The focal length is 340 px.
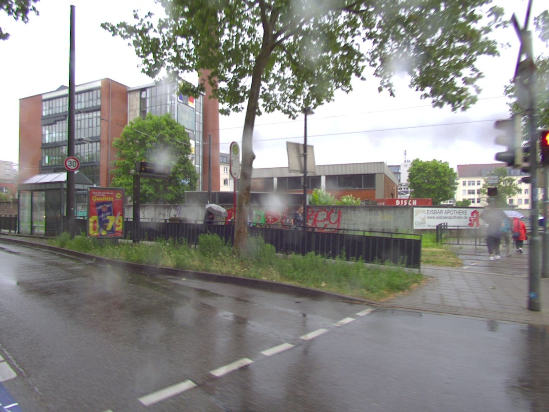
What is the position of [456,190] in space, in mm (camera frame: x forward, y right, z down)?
(50249, 25703, -2206)

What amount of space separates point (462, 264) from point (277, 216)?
1202cm

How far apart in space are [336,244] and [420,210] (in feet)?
42.9

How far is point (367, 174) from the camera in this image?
25620 mm

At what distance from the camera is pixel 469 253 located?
14.0 meters

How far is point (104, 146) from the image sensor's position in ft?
139

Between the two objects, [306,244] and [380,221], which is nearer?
[306,244]

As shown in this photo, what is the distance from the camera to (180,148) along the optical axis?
38087 millimetres

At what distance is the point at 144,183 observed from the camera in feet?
119

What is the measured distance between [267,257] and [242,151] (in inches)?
113

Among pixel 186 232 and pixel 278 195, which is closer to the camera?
pixel 186 232

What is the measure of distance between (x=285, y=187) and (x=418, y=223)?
14173 mm

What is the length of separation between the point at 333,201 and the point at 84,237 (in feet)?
47.3

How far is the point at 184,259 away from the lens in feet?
27.6

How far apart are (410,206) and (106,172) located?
36.8m

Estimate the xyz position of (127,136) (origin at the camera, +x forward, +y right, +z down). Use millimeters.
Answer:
(36798, -16242, -7391)

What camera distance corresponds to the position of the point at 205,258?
8.34 metres

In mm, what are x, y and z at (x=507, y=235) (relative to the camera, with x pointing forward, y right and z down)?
(13353, 8681, 1082)

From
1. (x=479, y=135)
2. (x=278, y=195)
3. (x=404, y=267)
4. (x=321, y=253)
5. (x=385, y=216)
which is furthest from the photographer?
(x=278, y=195)

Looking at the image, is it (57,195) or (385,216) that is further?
(385,216)

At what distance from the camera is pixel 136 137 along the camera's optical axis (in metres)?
36.6

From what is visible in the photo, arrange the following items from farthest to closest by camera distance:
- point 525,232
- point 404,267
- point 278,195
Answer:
1. point 278,195
2. point 525,232
3. point 404,267

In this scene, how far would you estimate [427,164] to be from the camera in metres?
48.1
